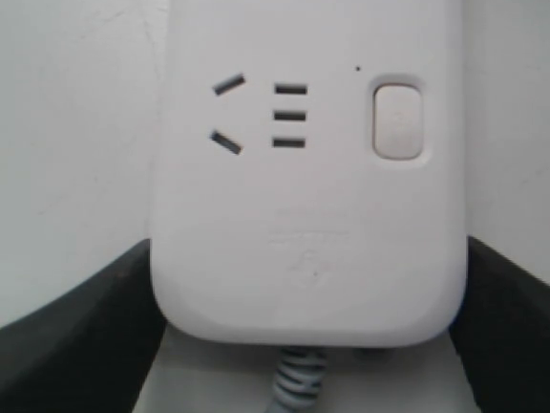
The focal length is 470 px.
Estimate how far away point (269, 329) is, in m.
0.096
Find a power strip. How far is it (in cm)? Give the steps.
Position in the image: (306, 206)
Edges: (165, 152), (463, 152)
Apparent span = 463 − 165 = 298 px
Actual span ≈ 6.7 cm
Depth = focal length × actual span / apparent span = 470 × 6.7 / 298 = 10.6 cm
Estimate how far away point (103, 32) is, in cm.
13.7
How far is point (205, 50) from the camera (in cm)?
10.8
